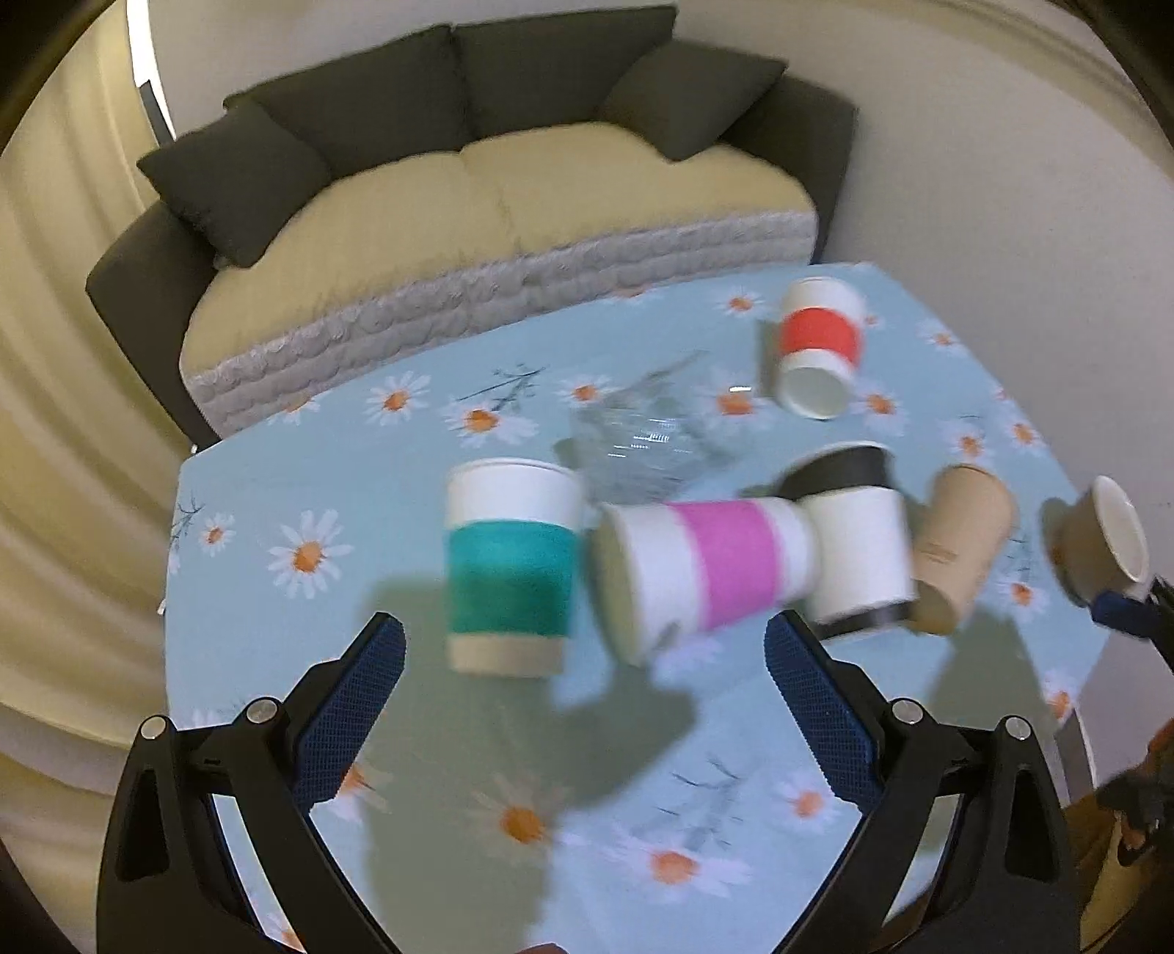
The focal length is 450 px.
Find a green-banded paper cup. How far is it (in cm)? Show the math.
Location: (515, 514)
Edges: (508, 675), (517, 459)
Span in the image = sqrt((517 - 508)^2 + (675 - 459)^2) = 216 px
Real span: about 9.2 cm
Depth = focal length * real span / span in the image = 450 * 9.2 / 216 = 19.2 cm
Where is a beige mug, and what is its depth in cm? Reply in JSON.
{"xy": [972, 514], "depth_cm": 18.8}
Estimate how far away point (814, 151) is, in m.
0.59
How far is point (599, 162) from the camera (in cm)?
64.5
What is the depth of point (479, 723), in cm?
20.1
